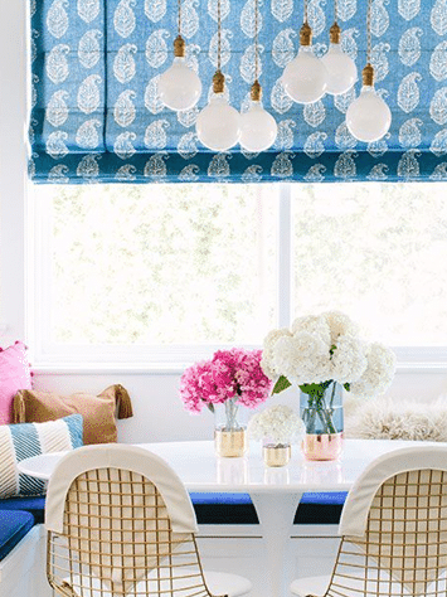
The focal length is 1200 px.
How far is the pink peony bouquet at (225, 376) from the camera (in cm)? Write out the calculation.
Endpoints: (180, 382), (270, 382)
Actual size ≈ 26.5 cm
Apparent size = 270 − 180 = 90 px
Depth = focal length × actual size / apparent size = 1200 × 26.5 / 90 = 353.3 cm
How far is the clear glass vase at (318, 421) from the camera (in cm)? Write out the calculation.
Endpoints: (325, 383), (327, 460)
Actual size ≈ 23.2 cm
Apparent size = √((327 − 325)² + (460 − 383)²) = 77 px
Depth = focal length × actual size / apparent size = 1200 × 23.2 / 77 = 361.6 cm
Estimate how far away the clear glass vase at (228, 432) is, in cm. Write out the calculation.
Endpoints: (231, 398), (230, 458)
Actual size ≈ 17.9 cm
Apparent size = √((231 − 230)² + (458 − 398)²) = 60 px
Depth = focal length × actual size / apparent size = 1200 × 17.9 / 60 = 358.0 cm
